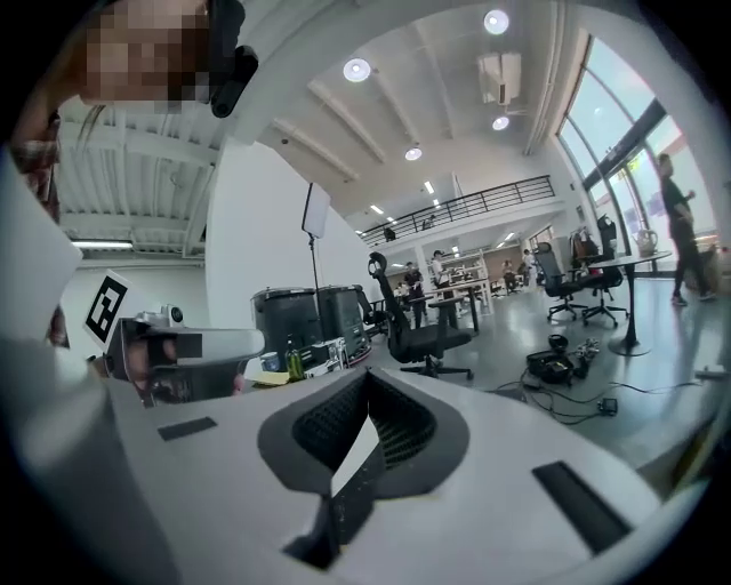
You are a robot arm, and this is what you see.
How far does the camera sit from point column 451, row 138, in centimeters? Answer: 483.3 cm or so.
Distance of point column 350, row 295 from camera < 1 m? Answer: No.
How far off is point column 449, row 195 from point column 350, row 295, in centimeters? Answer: About 664.8 cm, straight-line.
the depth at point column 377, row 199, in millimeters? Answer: About 6702 mm from the camera.
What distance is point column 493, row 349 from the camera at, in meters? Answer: Around 1.687 m.
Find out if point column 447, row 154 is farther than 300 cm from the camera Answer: Yes.
